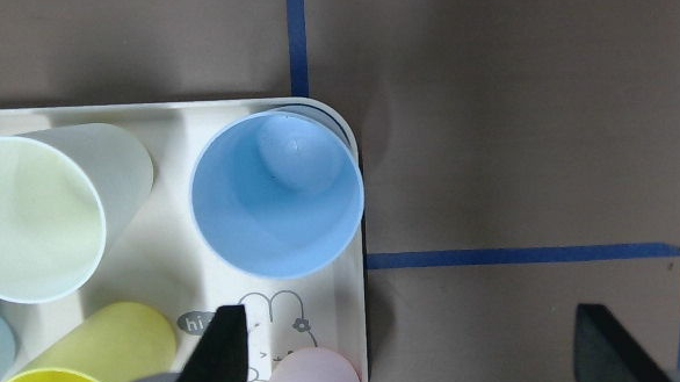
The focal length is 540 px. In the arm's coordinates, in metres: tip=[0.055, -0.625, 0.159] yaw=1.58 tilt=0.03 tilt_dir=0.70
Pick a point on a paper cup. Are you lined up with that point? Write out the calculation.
Paper cup: pixel (78, 211)
Where the gripper would land: (391, 179)
Gap right in the image ≈ -0.179 m
Gap up in the image ≈ -0.010 m
Image right, in the arm's axes = (cos(yaw), sin(yaw)) = (cos(1.58), sin(1.58)) = (-0.009, 1.000)
Image up, in the arm's axes = (-sin(yaw), cos(yaw)) = (-1.000, -0.009)
Move = gap right × image right + gap up × image up = -0.179 × (-0.009, 1.000) + (-0.010) × (-1.000, -0.009) = (0.012, -0.179) m
Target = tip + move = (0.055, -0.625) + (0.012, -0.179) = (0.067, -0.804) m
Length of the move = √(0.012² + (-0.179)²) = 0.179 m
Lined up (within 0.02 m)? 0.179 ≥ 0.02, so no
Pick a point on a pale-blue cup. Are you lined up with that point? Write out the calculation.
Pale-blue cup: pixel (276, 184)
Where the gripper would land: (391, 179)
Gap right in the image ≈ -0.067 m
Gap up in the image ≈ 0.001 m
Image right, in the arm's axes = (cos(yaw), sin(yaw)) = (cos(1.58), sin(1.58)) = (-0.009, 1.000)
Image up, in the arm's axes = (-sin(yaw), cos(yaw)) = (-1.000, -0.009)
Move = gap right × image right + gap up × image up = -0.067 × (-0.009, 1.000) + 0.001 × (-1.000, -0.009) = (0.000, -0.067) m
Target = tip + move = (0.055, -0.625) + (0.000, -0.067) = (0.055, -0.692) m
Length of the move = √(0.000² + (-0.067)²) = 0.067 m
Lined up (within 0.02 m)? 0.067 ≥ 0.02, so no
